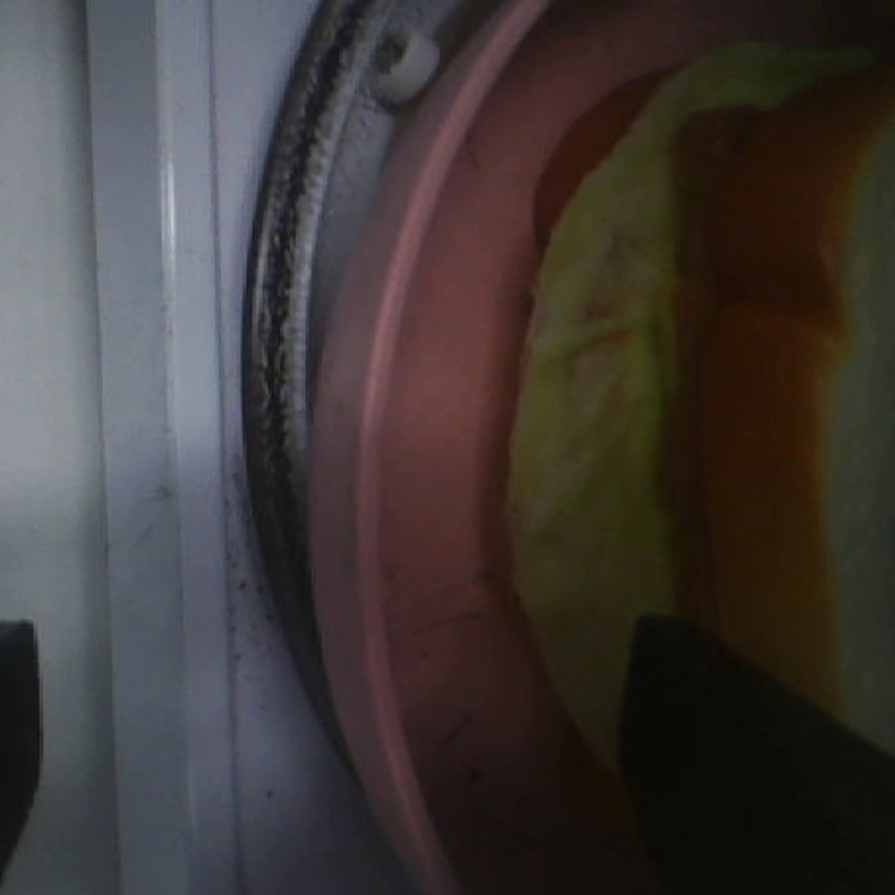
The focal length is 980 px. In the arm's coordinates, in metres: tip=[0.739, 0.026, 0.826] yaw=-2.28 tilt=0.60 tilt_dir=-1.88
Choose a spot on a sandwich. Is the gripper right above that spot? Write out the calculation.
Sandwich: at (728, 395)
Where the gripper would land: (201, 610)
Gap right in the picture ~ 0.077 m
Gap up in the picture ~ 0.032 m
Picture right, in the arm's axes = (cos(yaw), sin(yaw)) = (cos(-2.28), sin(-2.28)) = (-0.651, -0.759)
Picture up, in the arm's axes = (-sin(yaw), cos(yaw)) = (0.759, -0.651)
Move = gap right * picture right + gap up * picture up = 0.077 * (-0.651, -0.759) + 0.032 * (0.759, -0.651) = (-0.026, -0.079) m
Target = tip + move = (0.739, 0.026) + (-0.026, -0.079) = (0.713, -0.053) m
Distance to move = sqrt((-0.026)**2 + (-0.079)**2) = 0.083 m
Lined up (within 0.02 m)? 0.083 >= 0.02, so no
